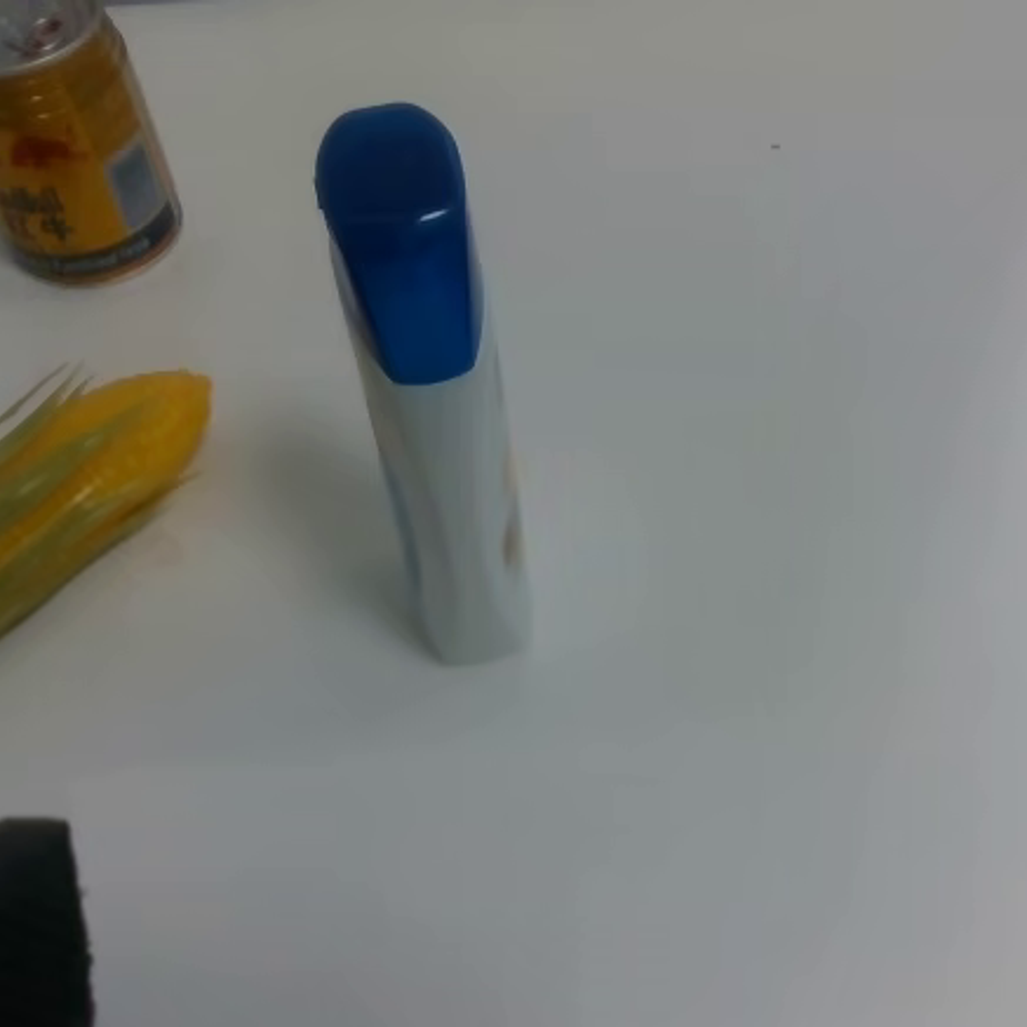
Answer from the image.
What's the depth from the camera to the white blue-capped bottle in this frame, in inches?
~12.9 in
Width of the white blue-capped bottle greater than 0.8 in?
yes
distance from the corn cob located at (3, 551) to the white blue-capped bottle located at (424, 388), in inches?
~6.6 in
